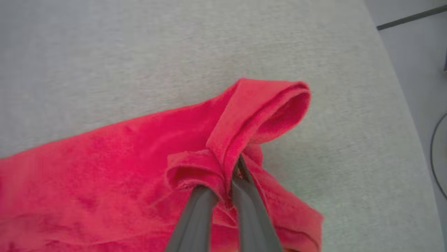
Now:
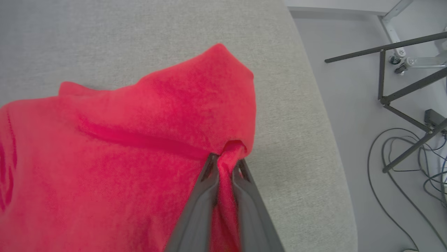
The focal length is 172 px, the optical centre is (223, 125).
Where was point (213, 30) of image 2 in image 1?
[263, 6]
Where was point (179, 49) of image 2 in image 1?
[225, 36]
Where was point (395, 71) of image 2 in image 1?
out of view
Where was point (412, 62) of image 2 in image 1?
out of view
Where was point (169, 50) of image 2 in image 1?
[213, 39]
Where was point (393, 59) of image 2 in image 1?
out of view
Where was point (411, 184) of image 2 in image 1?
out of view
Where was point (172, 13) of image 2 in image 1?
out of view
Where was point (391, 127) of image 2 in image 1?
out of view
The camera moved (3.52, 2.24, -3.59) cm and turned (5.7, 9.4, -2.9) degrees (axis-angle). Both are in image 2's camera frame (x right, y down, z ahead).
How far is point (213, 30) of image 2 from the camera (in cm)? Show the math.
Same point in image 1: (263, 6)
Lens distortion: small
Corrected for the turn = (263, 6) rotated by (-5.7, -9.4, 2.9) degrees = (238, 34)
Shift in x = 238 - 213 = 25 px
Pixels from centre = 238 - 223 = 15 px
Depth = (focal length * move right - pixels from centre * move ahead) / shift = (172 * 3.52 - 15 * (-3.59)) / 25 = (605.44 - (-53.85)) / 25 = 659.29 / 25 = 26.4 cm
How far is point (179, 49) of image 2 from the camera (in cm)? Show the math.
Same point in image 1: (225, 36)
Lens distortion: small
Corrected for the turn = (225, 36) rotated by (-5.7, -9.4, 2.9) degrees = (201, 56)
Shift in x = 201 - 179 = 22 px
Pixels from centre = 201 - 223 = -22 px
Depth = (focal length * move right - pixels from centre * move ahead) / shift = (172 * 3.52 - (-22) * (-3.59)) / 22 = (605.44 - 78.98) / 22 = 526.46 / 22 = 23.9 cm
